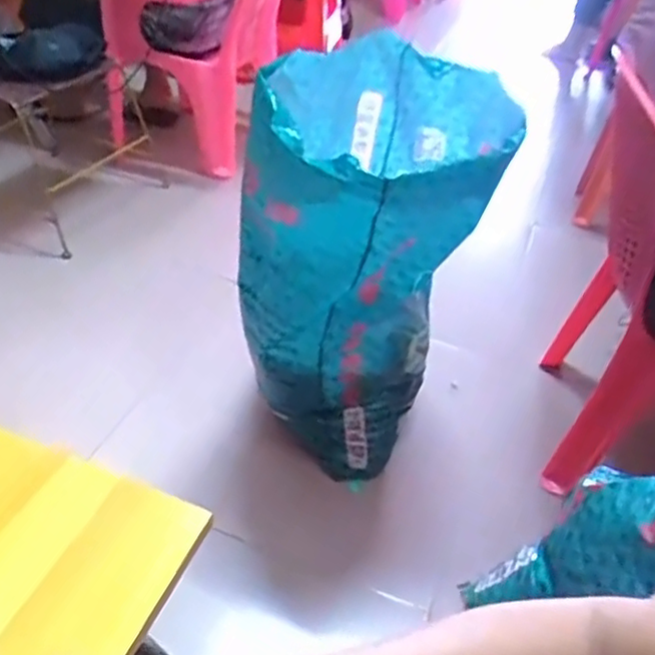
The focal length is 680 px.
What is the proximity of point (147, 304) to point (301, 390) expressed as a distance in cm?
63.9

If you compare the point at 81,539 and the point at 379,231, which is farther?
the point at 379,231

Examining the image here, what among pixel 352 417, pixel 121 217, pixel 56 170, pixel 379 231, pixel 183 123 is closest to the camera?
pixel 379 231

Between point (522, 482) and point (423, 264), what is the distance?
60.9cm

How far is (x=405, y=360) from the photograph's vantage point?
1.092m

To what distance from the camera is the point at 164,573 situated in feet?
1.569

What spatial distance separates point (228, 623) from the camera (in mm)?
1036

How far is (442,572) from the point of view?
4.403 ft

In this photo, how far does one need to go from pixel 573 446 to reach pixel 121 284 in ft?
3.346

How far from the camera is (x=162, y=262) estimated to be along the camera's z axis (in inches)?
58.51

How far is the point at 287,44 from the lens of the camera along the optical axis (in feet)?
7.569

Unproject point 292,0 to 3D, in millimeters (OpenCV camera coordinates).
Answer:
(-110, -1040, 2158)

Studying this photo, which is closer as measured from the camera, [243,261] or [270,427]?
[243,261]

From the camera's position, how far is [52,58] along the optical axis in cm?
149.2

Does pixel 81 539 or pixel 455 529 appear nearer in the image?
pixel 81 539

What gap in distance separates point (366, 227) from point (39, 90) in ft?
3.342

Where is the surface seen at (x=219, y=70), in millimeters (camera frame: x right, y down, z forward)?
(-286, -682, 1801)

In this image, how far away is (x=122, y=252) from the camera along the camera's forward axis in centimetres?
151.4

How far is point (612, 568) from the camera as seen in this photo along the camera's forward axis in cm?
71.5

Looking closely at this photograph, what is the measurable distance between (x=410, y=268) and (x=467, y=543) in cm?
68.8

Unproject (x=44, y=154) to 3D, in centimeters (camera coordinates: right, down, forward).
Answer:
(-77.7, -47.4, 186.3)

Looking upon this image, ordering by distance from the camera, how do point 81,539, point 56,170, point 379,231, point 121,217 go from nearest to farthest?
point 81,539 → point 379,231 → point 121,217 → point 56,170

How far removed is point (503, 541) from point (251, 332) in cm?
70.1
